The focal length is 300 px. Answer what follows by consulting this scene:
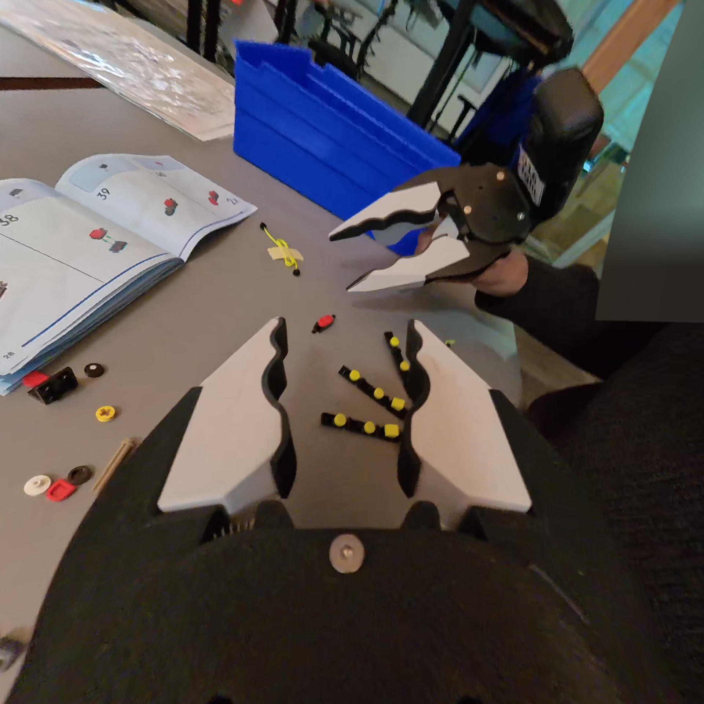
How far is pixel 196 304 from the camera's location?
21.8 cm

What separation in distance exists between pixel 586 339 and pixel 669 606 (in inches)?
10.45

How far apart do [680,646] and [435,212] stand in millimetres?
300

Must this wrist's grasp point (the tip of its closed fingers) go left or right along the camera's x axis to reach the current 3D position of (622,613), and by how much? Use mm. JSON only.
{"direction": "right", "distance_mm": 43}

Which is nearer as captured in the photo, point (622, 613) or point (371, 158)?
point (622, 613)

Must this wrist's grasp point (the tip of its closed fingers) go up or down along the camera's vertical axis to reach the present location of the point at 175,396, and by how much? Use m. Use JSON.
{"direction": "down", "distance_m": 0.041}

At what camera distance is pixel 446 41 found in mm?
1146

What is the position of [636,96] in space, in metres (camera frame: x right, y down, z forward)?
(3.513, -3.150, 3.649)

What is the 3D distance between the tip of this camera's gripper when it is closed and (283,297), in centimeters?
13.0

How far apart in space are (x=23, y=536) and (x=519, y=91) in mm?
2735

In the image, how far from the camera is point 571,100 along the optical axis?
161 mm

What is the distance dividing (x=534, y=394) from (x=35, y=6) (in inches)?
82.13

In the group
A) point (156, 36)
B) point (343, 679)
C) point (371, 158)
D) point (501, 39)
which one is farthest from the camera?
point (501, 39)

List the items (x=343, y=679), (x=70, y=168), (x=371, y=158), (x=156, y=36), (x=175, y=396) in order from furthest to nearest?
1. (x=156, y=36)
2. (x=371, y=158)
3. (x=70, y=168)
4. (x=175, y=396)
5. (x=343, y=679)

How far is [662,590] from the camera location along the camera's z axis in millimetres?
138

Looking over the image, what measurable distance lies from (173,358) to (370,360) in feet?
0.496

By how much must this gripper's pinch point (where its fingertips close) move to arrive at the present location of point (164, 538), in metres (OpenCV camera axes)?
(-0.035, 0.049, -0.097)

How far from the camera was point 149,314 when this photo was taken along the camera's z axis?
0.197 meters

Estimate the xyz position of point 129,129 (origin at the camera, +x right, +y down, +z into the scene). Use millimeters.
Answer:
(-229, -229, 304)

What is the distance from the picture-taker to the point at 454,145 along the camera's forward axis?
2147 mm

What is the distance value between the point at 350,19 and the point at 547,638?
5368mm

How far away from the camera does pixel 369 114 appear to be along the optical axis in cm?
46.5

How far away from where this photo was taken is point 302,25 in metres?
3.494

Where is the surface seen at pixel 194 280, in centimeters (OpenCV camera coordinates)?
(-12.3, -5.6, 23.1)

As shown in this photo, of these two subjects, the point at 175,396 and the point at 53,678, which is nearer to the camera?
the point at 53,678

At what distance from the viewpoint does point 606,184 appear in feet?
11.193

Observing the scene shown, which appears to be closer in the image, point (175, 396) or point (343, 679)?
point (343, 679)
